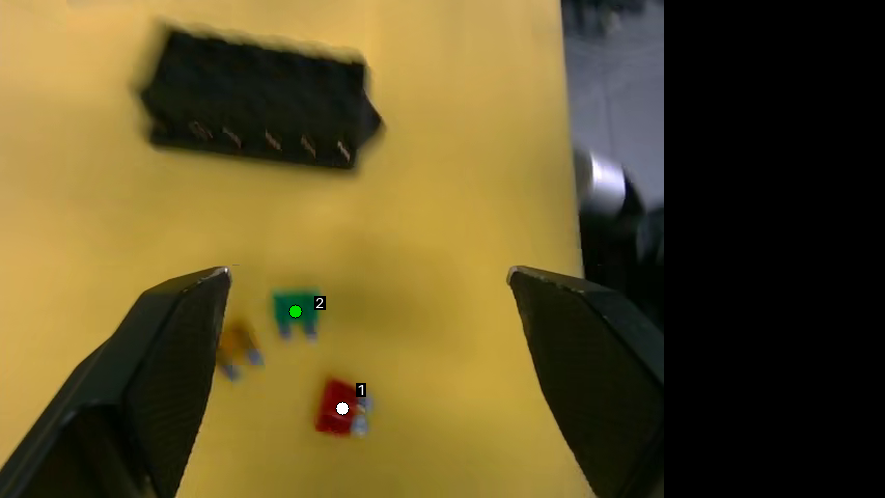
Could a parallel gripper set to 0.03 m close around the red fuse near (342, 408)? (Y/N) Y
